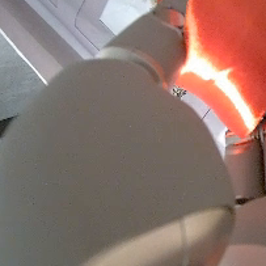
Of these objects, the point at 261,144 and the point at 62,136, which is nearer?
the point at 62,136

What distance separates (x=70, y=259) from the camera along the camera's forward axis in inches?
1.87

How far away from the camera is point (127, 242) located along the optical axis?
0.155ft

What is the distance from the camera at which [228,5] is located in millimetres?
86

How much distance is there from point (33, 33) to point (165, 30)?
0.747 meters

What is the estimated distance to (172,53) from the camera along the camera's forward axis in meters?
0.092

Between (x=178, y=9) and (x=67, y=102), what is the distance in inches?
2.12

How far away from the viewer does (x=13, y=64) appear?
136.1 centimetres

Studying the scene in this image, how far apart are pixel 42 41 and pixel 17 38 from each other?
0.073m

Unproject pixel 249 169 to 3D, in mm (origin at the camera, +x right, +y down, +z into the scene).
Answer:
(47, 14, 113)

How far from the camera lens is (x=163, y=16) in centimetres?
10.0

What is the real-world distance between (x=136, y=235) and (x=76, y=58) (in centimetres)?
71.2

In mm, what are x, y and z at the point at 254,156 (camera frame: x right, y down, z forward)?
(50, 10, 116)

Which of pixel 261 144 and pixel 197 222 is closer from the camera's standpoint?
pixel 197 222

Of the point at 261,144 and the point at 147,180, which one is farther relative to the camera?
the point at 261,144

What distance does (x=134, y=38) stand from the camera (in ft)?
0.303

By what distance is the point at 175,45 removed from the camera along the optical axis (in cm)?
9.4

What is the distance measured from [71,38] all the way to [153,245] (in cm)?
71.7

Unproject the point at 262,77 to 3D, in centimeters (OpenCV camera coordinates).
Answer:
(4.3, -1.7, 9.1)

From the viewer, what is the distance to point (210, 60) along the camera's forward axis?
0.094 m
